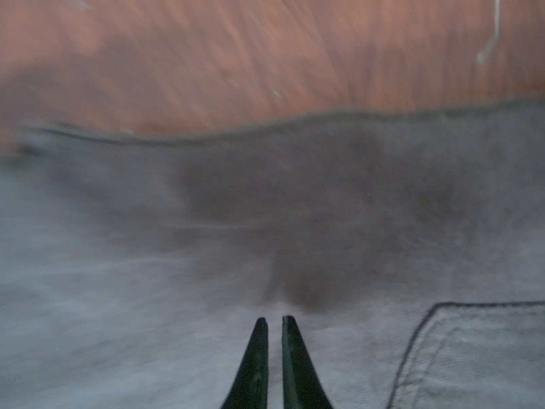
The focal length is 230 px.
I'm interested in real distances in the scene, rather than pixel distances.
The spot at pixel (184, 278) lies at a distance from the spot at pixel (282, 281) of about 0.046 m.
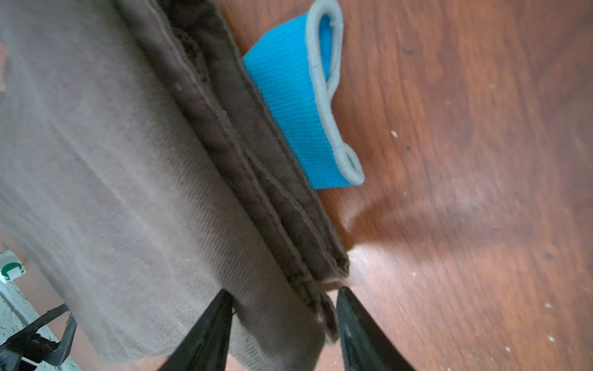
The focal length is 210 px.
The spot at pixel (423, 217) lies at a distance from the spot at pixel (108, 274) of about 0.181 m.
